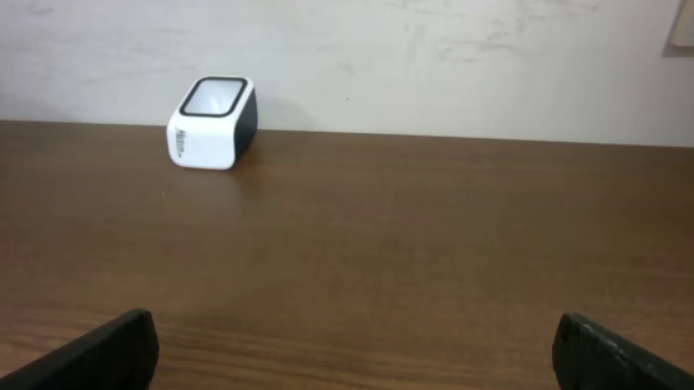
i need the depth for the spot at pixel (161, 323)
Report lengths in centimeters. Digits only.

31.9

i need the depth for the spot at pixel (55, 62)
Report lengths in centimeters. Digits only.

64.0

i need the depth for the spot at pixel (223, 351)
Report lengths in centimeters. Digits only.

29.7

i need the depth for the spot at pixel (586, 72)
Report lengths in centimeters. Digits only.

53.6

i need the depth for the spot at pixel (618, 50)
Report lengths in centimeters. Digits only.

51.4

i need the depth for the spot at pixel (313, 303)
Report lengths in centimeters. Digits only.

33.4

